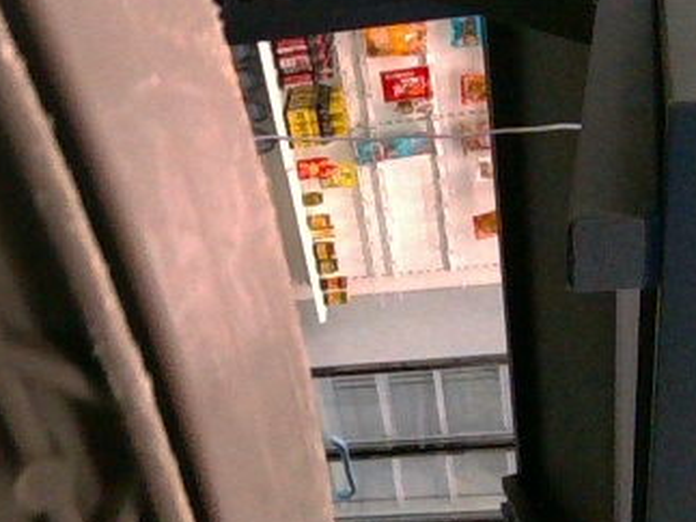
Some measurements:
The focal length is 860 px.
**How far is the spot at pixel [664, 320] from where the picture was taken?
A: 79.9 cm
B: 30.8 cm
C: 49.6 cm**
B: 30.8 cm

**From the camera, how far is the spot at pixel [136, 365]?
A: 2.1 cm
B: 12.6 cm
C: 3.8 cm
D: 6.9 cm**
D: 6.9 cm

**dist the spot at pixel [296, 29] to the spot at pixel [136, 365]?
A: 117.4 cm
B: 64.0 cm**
B: 64.0 cm

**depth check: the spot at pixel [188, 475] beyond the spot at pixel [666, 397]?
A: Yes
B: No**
B: No

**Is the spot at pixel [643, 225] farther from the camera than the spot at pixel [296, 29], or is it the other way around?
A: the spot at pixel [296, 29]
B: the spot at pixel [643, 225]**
A: the spot at pixel [296, 29]

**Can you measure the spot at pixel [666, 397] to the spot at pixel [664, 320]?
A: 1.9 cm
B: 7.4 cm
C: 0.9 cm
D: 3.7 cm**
D: 3.7 cm

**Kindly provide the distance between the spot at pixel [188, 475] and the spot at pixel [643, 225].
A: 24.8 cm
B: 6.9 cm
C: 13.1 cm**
A: 24.8 cm

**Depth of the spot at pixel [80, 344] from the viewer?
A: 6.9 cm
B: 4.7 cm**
A: 6.9 cm

